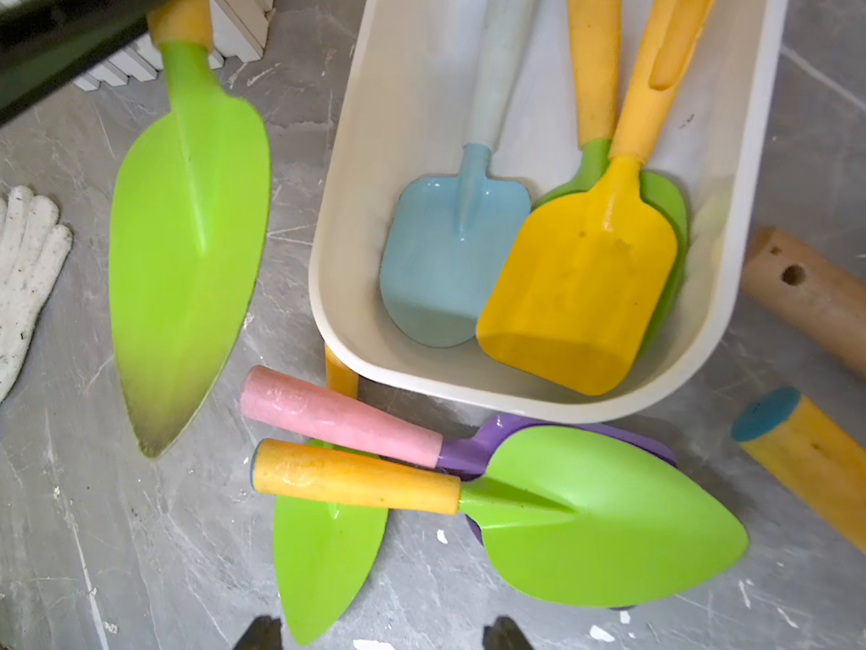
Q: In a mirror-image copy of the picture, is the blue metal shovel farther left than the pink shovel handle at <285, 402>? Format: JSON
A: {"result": "yes"}
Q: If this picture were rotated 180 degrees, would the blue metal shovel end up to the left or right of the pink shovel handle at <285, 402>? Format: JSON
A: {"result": "left"}
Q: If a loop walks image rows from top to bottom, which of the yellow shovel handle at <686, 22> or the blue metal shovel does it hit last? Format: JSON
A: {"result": "the blue metal shovel"}
